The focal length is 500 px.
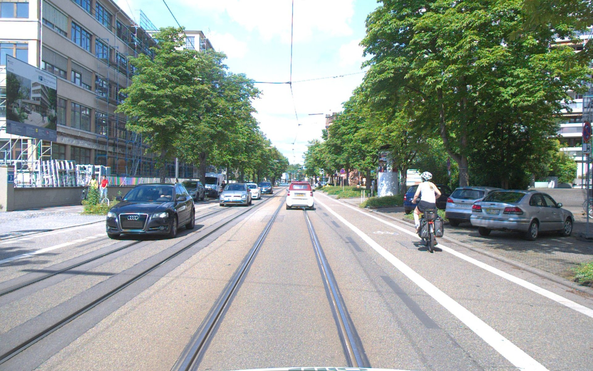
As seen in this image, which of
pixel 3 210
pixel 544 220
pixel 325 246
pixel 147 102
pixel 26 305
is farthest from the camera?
pixel 147 102

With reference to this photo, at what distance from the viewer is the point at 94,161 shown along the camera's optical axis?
2145 inches

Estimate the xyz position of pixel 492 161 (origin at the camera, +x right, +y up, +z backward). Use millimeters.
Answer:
(11605, 1229, -30307)

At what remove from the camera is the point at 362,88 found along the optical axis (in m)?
26.4

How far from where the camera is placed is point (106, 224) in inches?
730

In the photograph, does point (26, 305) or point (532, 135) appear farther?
point (532, 135)

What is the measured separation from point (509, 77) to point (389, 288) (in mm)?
15625

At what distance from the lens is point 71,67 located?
48.6 metres

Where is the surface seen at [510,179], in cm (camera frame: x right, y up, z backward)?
(1282, 20, -3057)

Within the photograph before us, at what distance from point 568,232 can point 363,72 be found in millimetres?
9832

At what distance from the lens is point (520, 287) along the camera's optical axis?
774cm

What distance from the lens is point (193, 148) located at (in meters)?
44.6

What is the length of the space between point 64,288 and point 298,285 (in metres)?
3.30

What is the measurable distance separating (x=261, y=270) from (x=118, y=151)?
57.7m

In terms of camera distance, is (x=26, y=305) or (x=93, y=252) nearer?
(x=26, y=305)

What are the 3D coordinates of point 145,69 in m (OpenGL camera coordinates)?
(-9.86, 6.81, -31.43)

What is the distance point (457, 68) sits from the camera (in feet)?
62.2

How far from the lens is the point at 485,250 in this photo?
1202cm

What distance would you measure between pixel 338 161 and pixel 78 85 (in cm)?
4043

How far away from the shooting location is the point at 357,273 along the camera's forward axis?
339 inches

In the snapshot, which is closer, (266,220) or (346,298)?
(346,298)

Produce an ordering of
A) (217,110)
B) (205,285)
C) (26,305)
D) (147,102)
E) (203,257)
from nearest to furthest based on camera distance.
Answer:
(26,305), (205,285), (203,257), (147,102), (217,110)

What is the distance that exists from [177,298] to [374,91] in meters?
19.3
